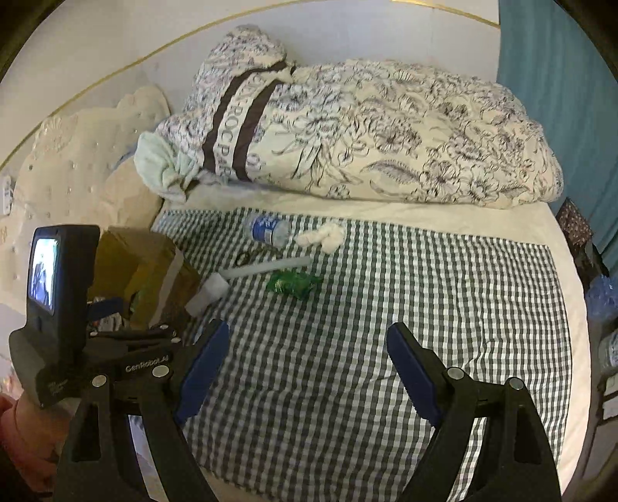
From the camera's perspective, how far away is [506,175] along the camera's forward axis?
0.420m

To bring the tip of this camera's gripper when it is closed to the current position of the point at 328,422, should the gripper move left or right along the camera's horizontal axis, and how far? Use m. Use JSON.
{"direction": "right", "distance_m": 0.026}

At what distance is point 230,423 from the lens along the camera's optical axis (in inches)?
11.48

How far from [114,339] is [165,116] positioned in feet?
5.580

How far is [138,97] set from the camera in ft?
3.128

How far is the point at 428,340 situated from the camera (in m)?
0.339

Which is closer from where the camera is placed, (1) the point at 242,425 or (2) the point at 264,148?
(1) the point at 242,425

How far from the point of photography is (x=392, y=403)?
0.291 m

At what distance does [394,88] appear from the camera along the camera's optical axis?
0.510 meters

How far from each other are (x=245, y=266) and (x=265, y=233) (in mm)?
78

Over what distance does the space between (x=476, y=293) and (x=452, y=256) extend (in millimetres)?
92

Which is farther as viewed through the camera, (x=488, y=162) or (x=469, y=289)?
(x=488, y=162)

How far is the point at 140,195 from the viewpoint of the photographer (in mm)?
577

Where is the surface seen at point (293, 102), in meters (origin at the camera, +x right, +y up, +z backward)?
(-0.038, 0.375, -0.478)

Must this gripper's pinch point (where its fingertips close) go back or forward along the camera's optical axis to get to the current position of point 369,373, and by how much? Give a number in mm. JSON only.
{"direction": "forward", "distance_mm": 196}

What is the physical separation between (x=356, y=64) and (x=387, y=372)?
2.640 ft

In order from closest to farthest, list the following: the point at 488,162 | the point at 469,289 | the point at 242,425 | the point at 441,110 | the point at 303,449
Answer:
1. the point at 303,449
2. the point at 242,425
3. the point at 469,289
4. the point at 488,162
5. the point at 441,110

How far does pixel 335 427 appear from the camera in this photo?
0.281 m

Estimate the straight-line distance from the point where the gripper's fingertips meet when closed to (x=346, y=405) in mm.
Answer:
253

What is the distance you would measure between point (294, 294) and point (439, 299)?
0.861ft

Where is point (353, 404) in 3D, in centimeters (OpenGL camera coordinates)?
(6.5, -21.4, -30.0)

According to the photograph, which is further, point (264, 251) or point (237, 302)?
point (264, 251)

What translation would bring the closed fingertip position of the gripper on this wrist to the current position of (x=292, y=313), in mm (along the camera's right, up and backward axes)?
(-29, -58, -274)

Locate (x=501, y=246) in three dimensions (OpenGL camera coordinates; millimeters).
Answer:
(429, 29, -403)

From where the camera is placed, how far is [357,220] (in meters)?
0.508

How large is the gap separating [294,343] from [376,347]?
0.433ft

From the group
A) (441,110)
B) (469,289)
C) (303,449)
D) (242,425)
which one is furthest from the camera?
(441,110)
